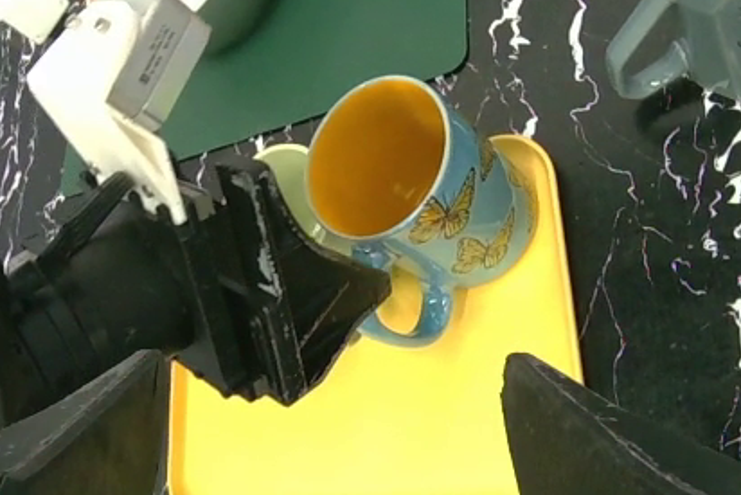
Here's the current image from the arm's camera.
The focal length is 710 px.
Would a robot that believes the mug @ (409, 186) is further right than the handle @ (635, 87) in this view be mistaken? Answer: yes
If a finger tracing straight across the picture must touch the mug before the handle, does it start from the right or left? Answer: left
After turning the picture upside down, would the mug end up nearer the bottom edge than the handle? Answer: no
